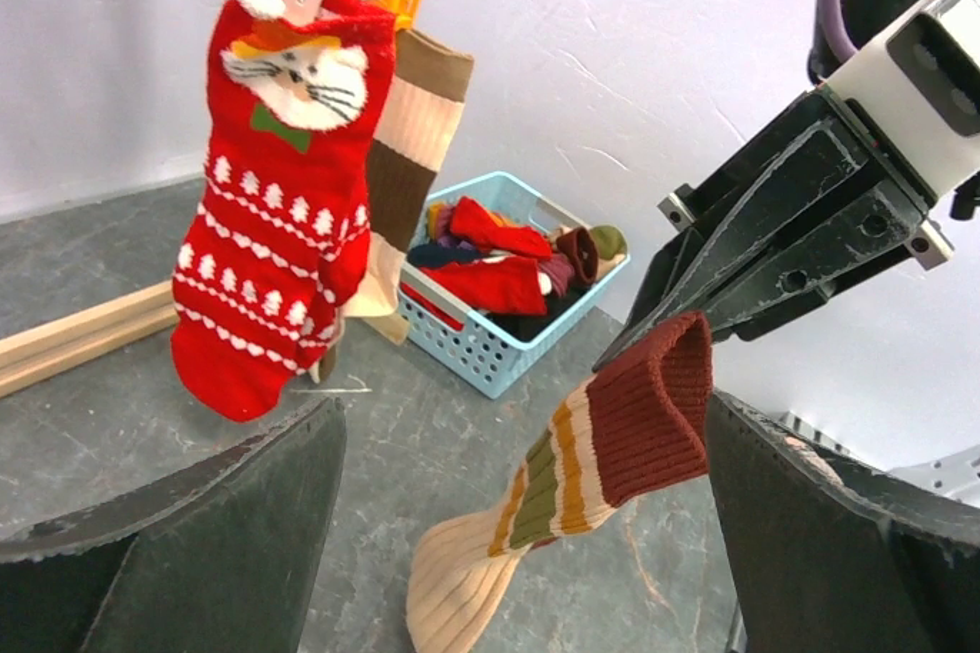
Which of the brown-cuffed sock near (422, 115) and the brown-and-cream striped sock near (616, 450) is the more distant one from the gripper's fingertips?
The brown-cuffed sock.
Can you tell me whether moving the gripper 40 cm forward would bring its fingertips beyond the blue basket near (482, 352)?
Yes.
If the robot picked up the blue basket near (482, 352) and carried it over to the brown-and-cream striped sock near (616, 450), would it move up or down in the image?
Down.
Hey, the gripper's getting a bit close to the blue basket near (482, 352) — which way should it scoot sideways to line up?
Left.
